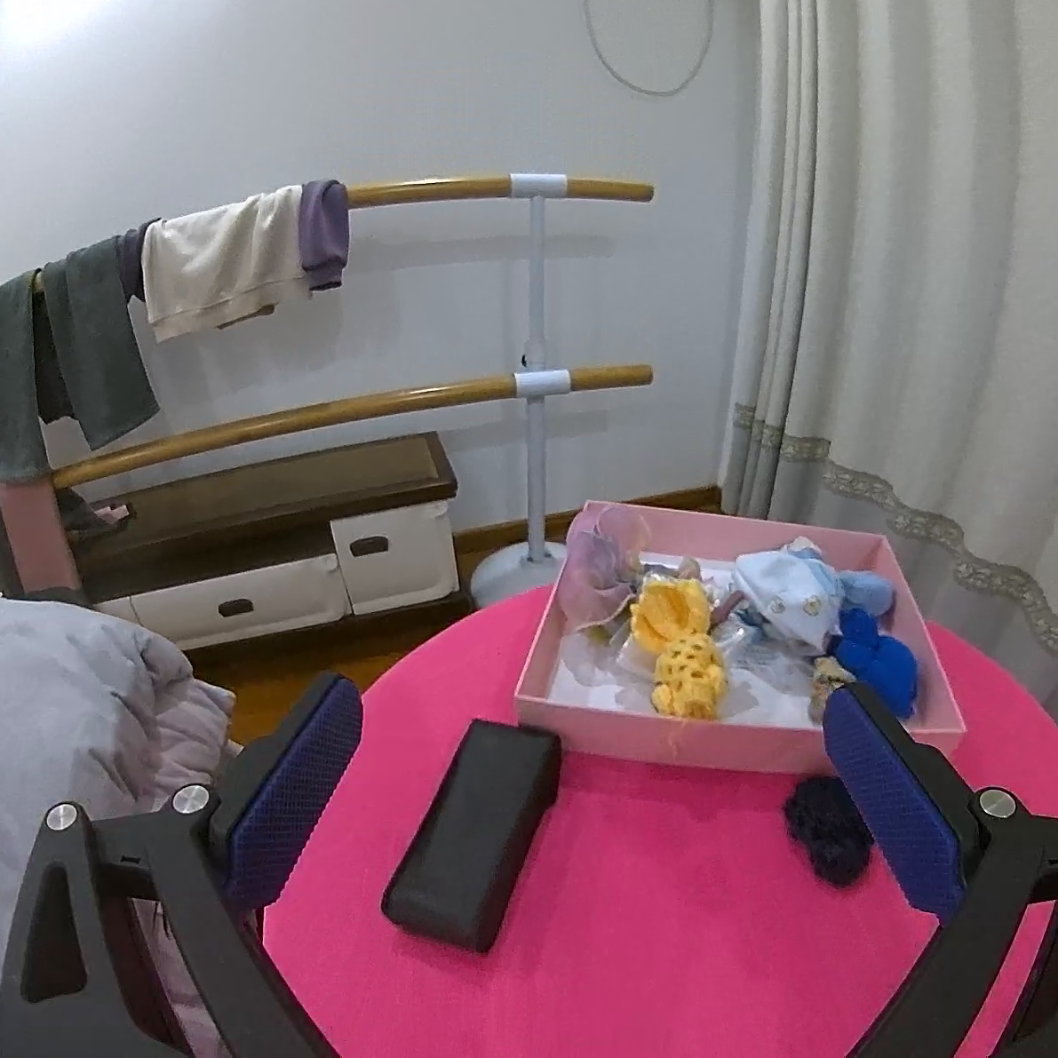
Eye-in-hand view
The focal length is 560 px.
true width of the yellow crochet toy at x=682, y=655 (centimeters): 4.3
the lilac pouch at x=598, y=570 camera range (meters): 0.394
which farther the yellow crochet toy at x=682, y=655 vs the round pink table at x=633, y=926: yellow crochet toy
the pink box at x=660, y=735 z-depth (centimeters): 30.3
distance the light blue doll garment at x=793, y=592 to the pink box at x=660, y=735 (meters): 0.139
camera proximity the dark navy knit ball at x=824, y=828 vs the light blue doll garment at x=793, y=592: dark navy knit ball
